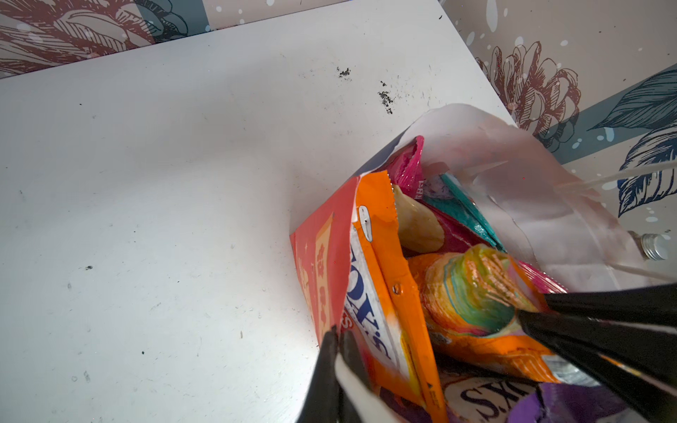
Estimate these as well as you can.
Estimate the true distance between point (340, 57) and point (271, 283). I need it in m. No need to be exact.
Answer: approx. 0.40 m
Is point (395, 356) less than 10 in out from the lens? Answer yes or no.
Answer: yes
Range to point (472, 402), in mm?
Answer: approx. 139 mm
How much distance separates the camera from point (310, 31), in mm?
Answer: approx. 450 mm
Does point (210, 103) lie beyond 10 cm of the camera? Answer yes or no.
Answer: yes
